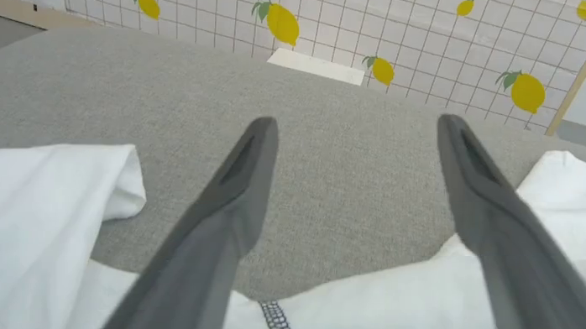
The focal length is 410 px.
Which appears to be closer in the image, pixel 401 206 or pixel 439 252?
pixel 439 252

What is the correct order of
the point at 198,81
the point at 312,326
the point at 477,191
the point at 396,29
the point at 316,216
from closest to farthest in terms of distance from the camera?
the point at 477,191 < the point at 312,326 < the point at 316,216 < the point at 198,81 < the point at 396,29

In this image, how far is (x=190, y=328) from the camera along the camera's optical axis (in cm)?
6.8

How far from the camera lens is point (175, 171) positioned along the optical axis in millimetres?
300

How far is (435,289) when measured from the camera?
18.1 cm

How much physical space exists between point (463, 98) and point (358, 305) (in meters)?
0.853

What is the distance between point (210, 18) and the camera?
981mm

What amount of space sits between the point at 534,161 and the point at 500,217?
360mm

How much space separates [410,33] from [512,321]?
887 millimetres

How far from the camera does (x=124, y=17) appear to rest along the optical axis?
1.037 m

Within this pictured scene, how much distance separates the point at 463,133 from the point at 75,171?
220 mm

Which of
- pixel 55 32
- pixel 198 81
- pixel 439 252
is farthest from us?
pixel 55 32

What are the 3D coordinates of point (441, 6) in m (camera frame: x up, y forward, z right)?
(0.336, 0.806, 0.314)

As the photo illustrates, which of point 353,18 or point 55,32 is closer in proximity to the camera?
point 55,32

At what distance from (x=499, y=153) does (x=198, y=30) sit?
2.727 feet

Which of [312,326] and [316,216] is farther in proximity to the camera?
[316,216]

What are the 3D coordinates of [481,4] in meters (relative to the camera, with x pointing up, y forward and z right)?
(0.332, 0.780, 0.393)

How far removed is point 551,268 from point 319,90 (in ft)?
1.226

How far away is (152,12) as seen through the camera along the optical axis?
1.015 m

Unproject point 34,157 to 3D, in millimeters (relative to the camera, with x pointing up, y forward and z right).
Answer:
(5, 241, -141)

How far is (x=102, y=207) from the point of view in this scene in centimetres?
23.5

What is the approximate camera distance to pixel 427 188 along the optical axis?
1.036ft

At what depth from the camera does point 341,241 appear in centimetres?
27.0
